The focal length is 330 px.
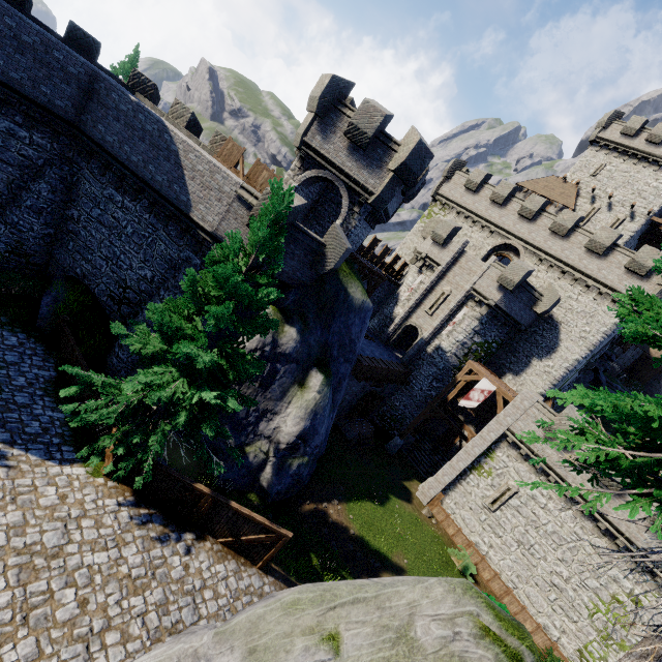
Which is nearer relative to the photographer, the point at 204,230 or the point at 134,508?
the point at 134,508

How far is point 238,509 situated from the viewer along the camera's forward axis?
1079 centimetres

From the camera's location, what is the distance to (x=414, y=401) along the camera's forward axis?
1132 inches

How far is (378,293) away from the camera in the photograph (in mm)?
30484

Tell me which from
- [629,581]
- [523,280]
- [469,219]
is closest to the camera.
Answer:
[629,581]

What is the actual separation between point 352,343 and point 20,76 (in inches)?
745

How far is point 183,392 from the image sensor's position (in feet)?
32.4

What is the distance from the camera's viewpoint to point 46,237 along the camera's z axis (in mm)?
16594

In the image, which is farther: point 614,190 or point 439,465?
point 614,190

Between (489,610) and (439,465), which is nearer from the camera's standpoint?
(489,610)

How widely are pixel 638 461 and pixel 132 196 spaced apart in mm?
19417

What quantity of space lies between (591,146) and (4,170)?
170 feet

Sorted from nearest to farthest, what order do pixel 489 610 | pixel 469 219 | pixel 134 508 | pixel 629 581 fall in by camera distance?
pixel 489 610 → pixel 134 508 → pixel 629 581 → pixel 469 219

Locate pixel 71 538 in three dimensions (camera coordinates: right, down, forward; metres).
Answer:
(-6.41, 5.13, 8.19)

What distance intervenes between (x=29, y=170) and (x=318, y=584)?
69.5 ft

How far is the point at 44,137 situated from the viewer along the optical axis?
15391 millimetres

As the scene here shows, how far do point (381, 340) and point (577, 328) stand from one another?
15.3 m

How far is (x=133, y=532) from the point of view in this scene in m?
9.42

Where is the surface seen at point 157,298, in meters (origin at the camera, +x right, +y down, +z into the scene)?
(-8.19, -1.54, 15.64)

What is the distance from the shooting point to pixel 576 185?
123ft

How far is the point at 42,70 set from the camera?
13.9m

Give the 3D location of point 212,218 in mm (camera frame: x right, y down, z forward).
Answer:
(-5227, -4953, 14609)

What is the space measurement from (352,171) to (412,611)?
17.3 meters
